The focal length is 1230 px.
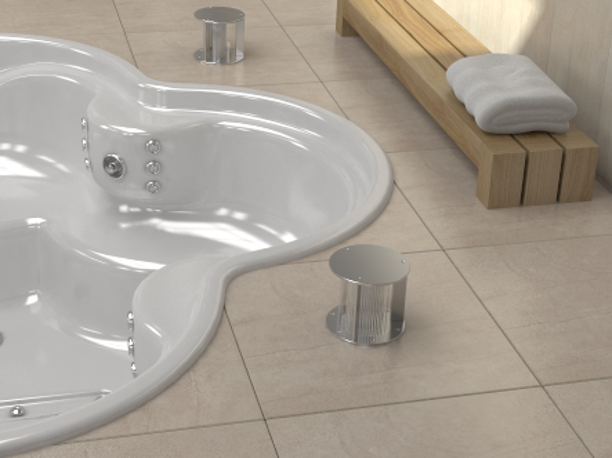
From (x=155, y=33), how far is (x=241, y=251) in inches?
33.1

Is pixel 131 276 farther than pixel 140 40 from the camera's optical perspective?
No

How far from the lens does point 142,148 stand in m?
3.25

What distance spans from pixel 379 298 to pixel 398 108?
1150mm

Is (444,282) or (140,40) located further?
(140,40)

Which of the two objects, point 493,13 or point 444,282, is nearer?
point 444,282

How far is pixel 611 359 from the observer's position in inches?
89.4

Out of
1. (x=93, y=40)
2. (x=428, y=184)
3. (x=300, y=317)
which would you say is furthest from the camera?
(x=93, y=40)

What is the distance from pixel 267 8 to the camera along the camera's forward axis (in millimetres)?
4045

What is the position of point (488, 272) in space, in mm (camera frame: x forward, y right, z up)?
(2535, 375, -88)

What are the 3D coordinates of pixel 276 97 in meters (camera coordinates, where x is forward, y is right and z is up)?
(3.29, -0.08, 0.36)

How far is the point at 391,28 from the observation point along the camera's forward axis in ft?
11.4

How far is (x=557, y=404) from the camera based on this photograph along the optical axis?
7.02 feet

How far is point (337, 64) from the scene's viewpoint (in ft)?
11.8

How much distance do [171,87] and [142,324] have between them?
1.08 meters

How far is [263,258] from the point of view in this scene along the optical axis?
251 cm

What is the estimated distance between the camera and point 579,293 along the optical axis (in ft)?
8.12

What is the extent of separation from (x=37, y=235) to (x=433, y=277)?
4.71 feet

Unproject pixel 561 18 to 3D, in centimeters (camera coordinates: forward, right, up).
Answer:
(309, 65, 54)

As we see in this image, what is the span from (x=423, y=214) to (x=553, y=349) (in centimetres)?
56

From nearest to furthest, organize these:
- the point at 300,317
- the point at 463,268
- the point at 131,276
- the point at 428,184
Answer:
1. the point at 300,317
2. the point at 463,268
3. the point at 428,184
4. the point at 131,276

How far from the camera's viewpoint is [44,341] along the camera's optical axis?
3394 mm

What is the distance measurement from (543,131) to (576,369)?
0.78 metres
